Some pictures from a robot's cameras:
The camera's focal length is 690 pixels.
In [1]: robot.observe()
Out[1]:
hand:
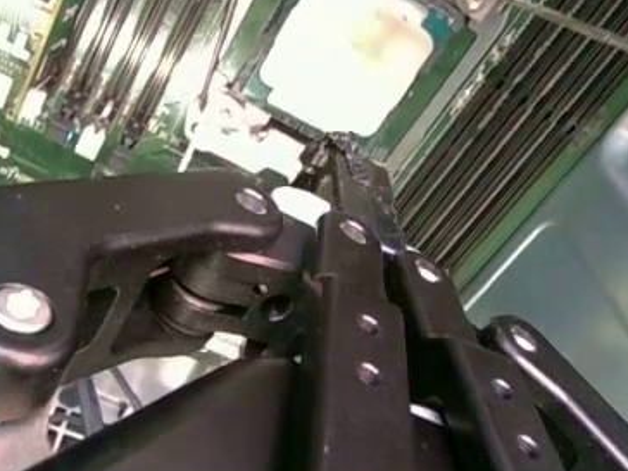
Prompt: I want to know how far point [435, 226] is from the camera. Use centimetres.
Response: 25.5 centimeters

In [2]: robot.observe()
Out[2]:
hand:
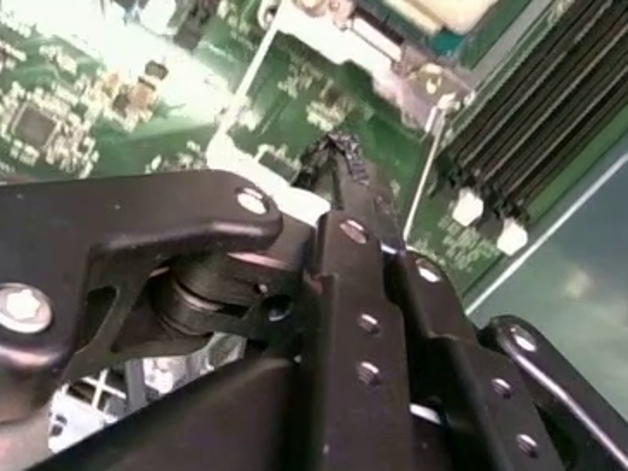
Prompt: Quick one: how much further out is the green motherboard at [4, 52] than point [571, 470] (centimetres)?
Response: 10.0 centimeters

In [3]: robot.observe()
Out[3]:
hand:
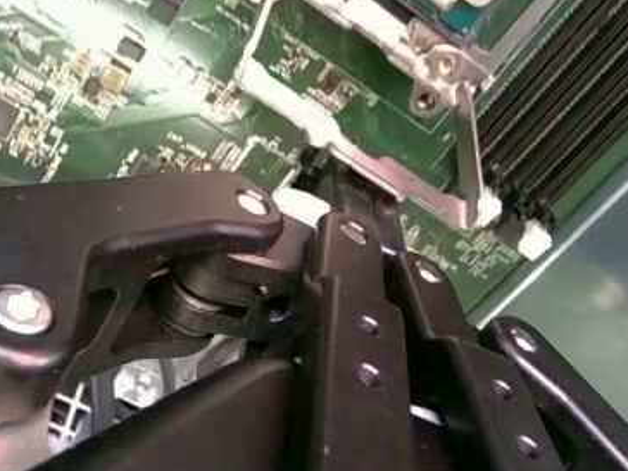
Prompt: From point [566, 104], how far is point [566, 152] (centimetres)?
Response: 1.6 centimeters

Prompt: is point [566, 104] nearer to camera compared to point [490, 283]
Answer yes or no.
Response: yes

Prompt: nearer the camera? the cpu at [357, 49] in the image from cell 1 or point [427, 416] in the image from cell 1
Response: point [427, 416] in the image from cell 1

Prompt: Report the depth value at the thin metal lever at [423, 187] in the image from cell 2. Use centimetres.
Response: 24.3 centimeters

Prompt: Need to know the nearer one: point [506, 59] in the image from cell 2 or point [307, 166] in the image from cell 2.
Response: point [307, 166] in the image from cell 2

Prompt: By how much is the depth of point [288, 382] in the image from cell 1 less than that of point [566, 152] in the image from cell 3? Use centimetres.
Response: 12.1 centimeters

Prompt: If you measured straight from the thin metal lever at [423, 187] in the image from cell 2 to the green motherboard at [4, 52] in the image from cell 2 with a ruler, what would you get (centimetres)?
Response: 14.5 centimeters

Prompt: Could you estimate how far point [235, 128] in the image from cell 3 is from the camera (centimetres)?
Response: 20.4 centimeters

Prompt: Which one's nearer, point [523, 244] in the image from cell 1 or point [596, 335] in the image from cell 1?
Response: point [596, 335] in the image from cell 1

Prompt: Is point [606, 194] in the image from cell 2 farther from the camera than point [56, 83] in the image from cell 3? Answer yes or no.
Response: yes

